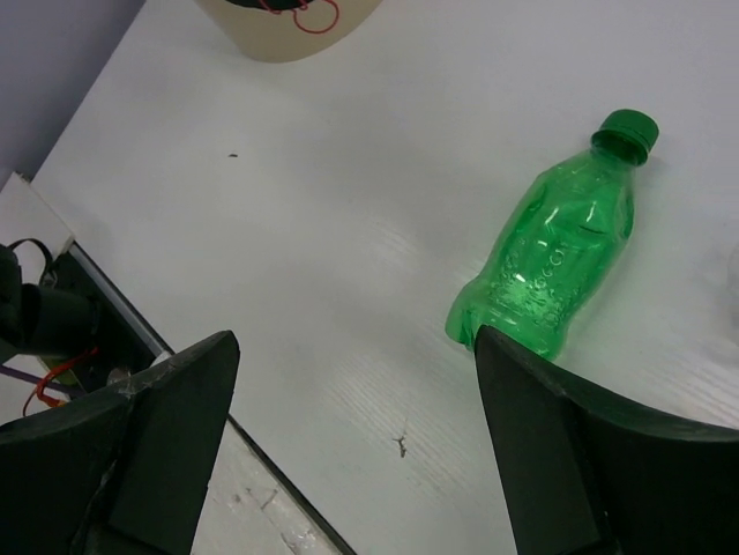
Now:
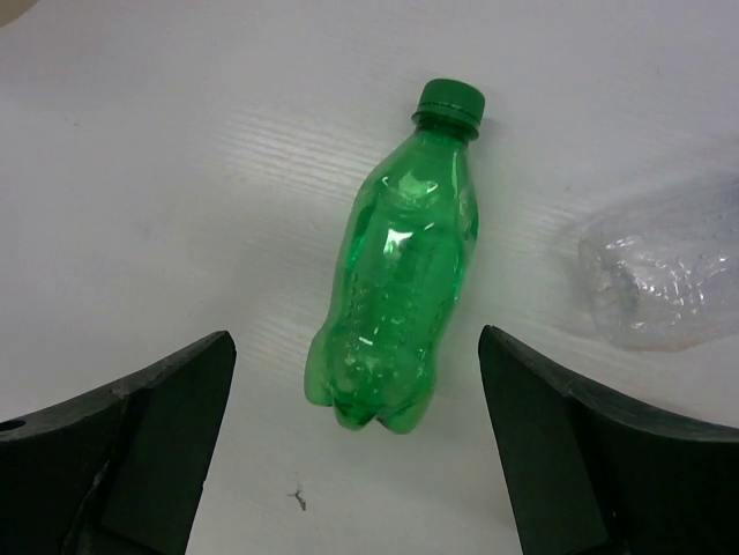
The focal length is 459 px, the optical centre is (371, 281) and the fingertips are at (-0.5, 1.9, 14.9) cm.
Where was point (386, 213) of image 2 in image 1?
[551, 202]
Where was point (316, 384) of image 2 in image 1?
[456, 324]
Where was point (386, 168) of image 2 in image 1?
[560, 168]
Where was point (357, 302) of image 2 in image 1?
[505, 271]
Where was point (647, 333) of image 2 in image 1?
out of view
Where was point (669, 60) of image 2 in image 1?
out of view
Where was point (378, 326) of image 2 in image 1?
[518, 293]
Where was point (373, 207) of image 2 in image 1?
[541, 200]
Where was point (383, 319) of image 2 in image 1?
[524, 289]
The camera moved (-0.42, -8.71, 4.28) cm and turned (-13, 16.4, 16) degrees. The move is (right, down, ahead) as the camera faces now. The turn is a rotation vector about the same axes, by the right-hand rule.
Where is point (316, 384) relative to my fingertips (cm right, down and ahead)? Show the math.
Match in image 1: (456, 324)
Lens distortion: small
Corrected for the turn = (456, 324) rotated by (13, -16.4, -16) degrees = (319, 213)
Parallax in y = 213 - 384 = -171 px
Pixels from centre = 213 - 281 = -68 px
Depth = (focal length · move down - pixels from centre · move ahead) / parallax = (459 · (-8.71) - (-68) · 4.28) / (-171) = (-3997.89 - (-291.04)) / (-171) = -3706.85 / (-171) = 21.7 cm
Right of the camera = (x - centre x) · depth / focal length = (316 - 371) · 21.7 / 459 = -2.6 cm
Down from the camera = (y - centre y) · depth / focal length = (384 - 281) · 21.7 / 459 = 4.9 cm
Offset = (right, down, depth) - fingertips = (-2.6, 4.9, 21.7) - (-0.5, 1.9, 14.9) = (-2.1, 3.0, 6.8) cm
Would the fingertips close on that exact spot? no
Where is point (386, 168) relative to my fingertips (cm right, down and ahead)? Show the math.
Match in image 1: (560, 168)
Lens distortion: small
Corrected for the turn = (560, 168) rotated by (13, -16.4, -16) degrees = (377, 29)
Parallax in y = 29 - 168 = -139 px
Pixels from centre = 29 - 281 = -252 px
Depth = (focal length · move down - pixels from centre · move ahead) / parallax = (459 · (-8.71) - (-252) · 4.28) / (-139) = (-3997.89 - (-1078.56)) / (-139) = -2919.33 / (-139) = 21.0 cm
Right of the camera = (x - centre x) · depth / focal length = (386 - 371) · 21.0 / 459 = 0.7 cm
Down from the camera = (y - centre y) · depth / focal length = (168 - 281) · 21.0 / 459 = -5.2 cm
Offset = (right, down, depth) - fingertips = (0.7, -5.2, 21.0) - (-0.5, 1.9, 14.9) = (1.2, -7.1, 6.1) cm
Would the fingertips close on that exact spot? no
